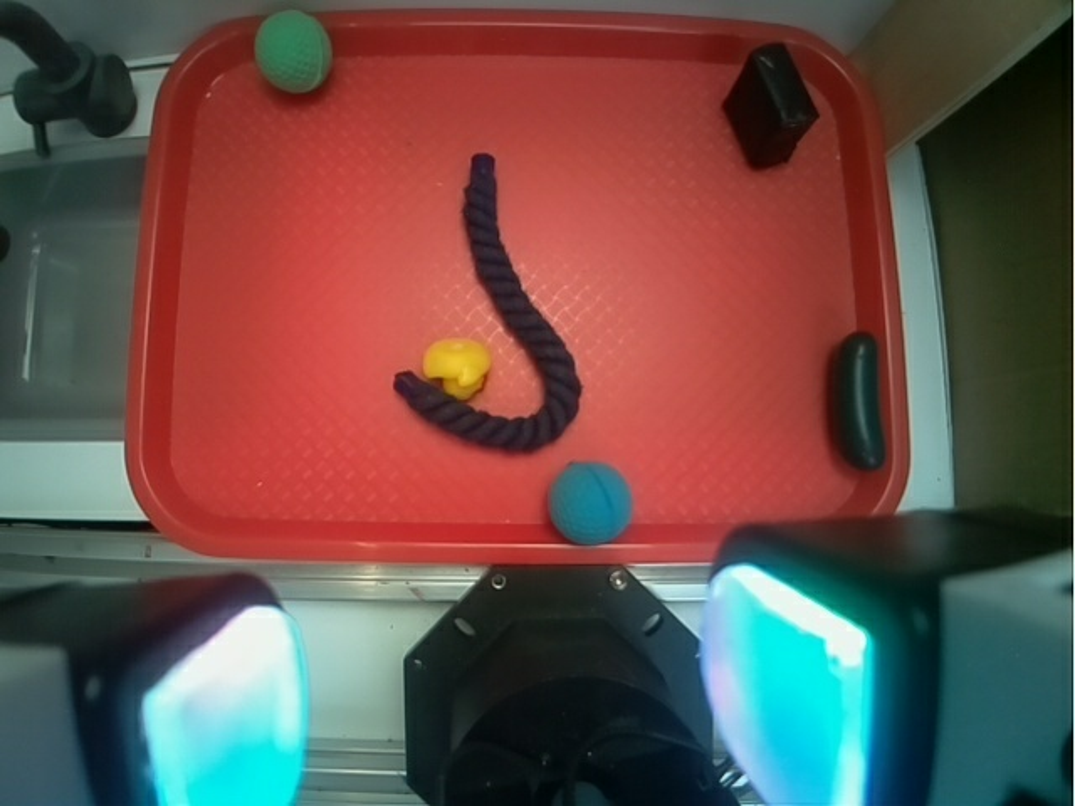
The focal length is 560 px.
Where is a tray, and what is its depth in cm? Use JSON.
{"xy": [702, 281], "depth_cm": 30.9}
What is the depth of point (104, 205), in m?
0.316
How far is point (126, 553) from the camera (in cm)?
30.1
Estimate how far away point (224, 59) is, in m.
0.307
